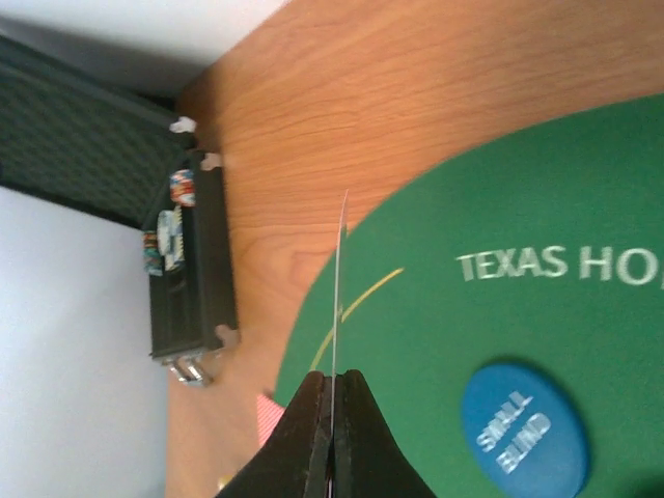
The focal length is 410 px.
Kindly provide the distance between the point at <145, 71> and the point at <169, 88>. Measure in centimetres.
roughly 7.3 centimetres
Kindly provide the distance between the point at <203, 375> and the point at <256, 93>. Measure in centimetres.
roughly 30.9 centimetres
Kindly provide the distance between the point at <158, 145> and the point at <621, 116>. Measure in centimetres.
roughly 43.7 centimetres
Give me the range from the camera to the point at <169, 88>. Measure in centimetres.
roughly 57.5 centimetres
How far off is the point at <145, 71> from whoever took this picture (centimetres)?
roughly 50.2 centimetres
